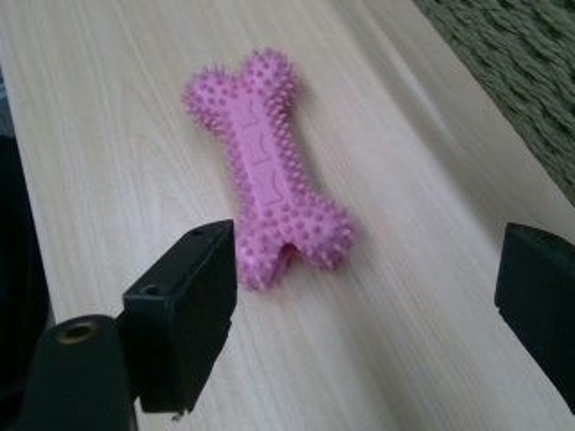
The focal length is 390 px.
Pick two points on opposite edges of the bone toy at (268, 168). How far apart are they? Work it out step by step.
Actual span ≈ 9.5 cm
Edges: (237, 69), (296, 254)
Apparent span = √((296 − 237)² + (254 − 69)²) = 194 px
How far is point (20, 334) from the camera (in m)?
0.246
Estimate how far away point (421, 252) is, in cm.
17.9
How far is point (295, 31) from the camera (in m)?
0.231
